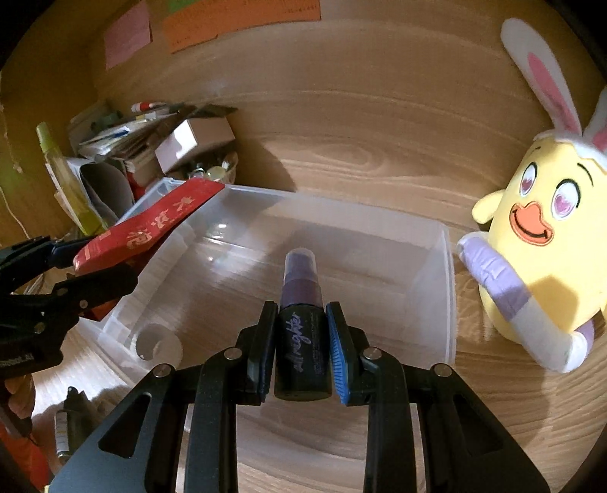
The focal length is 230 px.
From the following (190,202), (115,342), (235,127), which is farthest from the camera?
(235,127)

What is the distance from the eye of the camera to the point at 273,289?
0.205 metres

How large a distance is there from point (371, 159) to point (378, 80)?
88 millimetres

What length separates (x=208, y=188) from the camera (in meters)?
0.153

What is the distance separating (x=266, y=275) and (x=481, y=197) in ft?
0.819

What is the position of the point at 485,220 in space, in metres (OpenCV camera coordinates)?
(0.196, -0.032, 0.189)

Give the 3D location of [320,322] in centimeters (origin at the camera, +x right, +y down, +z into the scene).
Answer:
(1.0, 3.3, 10.7)

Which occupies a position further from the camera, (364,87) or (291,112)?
(291,112)

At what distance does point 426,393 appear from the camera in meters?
0.061

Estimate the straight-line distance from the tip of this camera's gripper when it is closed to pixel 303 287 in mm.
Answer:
19

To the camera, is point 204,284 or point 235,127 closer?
point 204,284

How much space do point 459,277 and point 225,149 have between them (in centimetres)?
30.3

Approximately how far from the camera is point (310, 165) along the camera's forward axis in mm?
266

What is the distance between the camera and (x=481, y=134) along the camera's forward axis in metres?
0.156

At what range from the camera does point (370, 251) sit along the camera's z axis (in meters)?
0.181

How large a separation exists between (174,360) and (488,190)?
337 millimetres

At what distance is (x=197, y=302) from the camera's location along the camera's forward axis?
0.654 ft

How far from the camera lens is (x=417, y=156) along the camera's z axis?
206 millimetres

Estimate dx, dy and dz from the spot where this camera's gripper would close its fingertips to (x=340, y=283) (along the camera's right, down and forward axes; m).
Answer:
(0.036, -0.008, 0.075)

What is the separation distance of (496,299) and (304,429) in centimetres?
15.4

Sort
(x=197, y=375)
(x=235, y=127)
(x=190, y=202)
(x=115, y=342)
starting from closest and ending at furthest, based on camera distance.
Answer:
(x=197, y=375) < (x=190, y=202) < (x=115, y=342) < (x=235, y=127)

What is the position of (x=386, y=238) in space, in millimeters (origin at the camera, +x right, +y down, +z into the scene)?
(65, -10, 166)

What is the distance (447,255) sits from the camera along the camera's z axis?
0.408 feet

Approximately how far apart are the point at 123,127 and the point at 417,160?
32.9 centimetres

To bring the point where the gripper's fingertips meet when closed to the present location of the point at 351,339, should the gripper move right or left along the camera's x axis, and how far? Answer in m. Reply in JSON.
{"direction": "right", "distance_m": 0.020}

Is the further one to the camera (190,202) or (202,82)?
(202,82)

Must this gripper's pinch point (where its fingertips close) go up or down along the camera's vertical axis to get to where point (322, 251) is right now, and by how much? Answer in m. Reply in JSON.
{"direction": "up", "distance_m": 0.037}
